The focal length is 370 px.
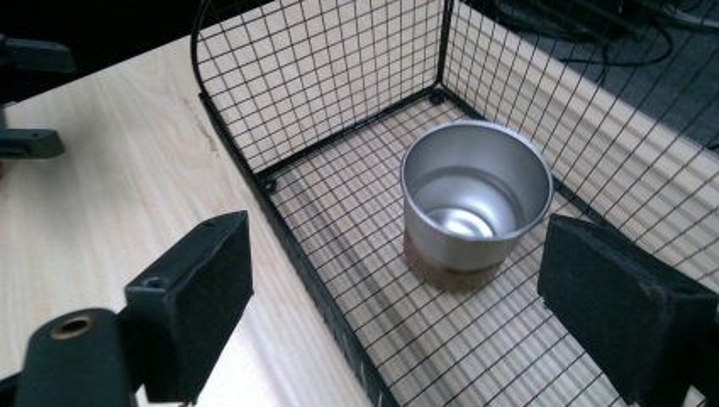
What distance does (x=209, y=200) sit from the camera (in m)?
0.31

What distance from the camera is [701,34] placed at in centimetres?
142.6

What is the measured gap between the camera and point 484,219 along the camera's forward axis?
25.3cm

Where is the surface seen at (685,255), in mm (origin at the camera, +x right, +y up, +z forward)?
(227, -36, 254)

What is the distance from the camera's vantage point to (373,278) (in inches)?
10.32

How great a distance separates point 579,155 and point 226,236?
0.28m

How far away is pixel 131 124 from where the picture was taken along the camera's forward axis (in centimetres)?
37.2

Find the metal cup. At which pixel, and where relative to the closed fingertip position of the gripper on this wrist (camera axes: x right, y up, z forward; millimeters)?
[473,199], offset (70, 9, 140)

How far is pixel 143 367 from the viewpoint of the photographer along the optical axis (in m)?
0.06

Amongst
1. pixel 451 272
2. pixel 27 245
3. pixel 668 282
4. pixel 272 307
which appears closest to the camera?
pixel 668 282

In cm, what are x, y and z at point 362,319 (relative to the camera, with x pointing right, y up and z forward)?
(0.2, -7.8, 24.7)

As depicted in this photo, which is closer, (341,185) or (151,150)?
(341,185)

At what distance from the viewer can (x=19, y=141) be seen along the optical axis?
256mm

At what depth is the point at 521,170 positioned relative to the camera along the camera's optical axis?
8.47 inches

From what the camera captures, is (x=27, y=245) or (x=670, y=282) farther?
(x=27, y=245)

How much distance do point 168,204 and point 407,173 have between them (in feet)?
0.71

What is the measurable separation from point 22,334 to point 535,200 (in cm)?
35.3

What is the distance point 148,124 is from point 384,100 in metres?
0.24
